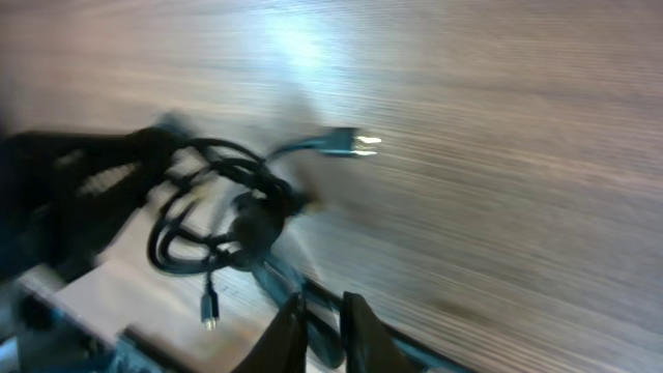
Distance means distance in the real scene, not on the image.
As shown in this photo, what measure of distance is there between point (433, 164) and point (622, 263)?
134 millimetres

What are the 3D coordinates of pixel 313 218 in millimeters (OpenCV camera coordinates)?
(-14, 31, 319)

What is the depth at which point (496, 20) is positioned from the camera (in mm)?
222

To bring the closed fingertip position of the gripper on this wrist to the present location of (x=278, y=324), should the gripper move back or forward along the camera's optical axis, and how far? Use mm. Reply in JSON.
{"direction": "back", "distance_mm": 23}

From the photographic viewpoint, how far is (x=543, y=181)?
8.88 inches

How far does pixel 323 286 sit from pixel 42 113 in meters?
0.536

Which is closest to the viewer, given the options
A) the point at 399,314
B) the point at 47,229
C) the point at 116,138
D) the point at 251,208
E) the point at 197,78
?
the point at 47,229

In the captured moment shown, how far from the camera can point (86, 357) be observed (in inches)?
81.25

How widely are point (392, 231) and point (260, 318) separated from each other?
0.644ft

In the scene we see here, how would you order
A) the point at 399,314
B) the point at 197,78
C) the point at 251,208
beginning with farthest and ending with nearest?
the point at 197,78, the point at 399,314, the point at 251,208

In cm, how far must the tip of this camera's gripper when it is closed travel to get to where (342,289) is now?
23.3

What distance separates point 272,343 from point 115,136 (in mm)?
198

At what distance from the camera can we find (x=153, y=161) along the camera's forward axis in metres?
0.216

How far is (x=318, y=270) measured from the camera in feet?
1.073

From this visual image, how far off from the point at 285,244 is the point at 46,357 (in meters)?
2.421

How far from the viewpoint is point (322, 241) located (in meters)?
0.319

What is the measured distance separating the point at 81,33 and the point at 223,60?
259 millimetres

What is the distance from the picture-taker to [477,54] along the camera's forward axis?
0.231 meters

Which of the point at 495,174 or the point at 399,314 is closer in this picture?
the point at 495,174

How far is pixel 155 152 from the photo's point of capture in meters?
0.219

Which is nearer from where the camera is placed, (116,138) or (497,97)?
(116,138)

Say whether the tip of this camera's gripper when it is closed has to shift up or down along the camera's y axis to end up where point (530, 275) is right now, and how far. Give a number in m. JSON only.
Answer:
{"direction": "down", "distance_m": 0.029}

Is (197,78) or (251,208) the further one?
(197,78)

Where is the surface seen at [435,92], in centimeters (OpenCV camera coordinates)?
(8.0, -6.9, 24.8)

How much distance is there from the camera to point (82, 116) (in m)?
0.476

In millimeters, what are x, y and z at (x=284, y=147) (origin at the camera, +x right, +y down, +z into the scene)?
(-42, -36, 320)

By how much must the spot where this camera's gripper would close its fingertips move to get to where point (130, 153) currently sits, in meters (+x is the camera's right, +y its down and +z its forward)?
(-0.124, -0.055, 0.114)
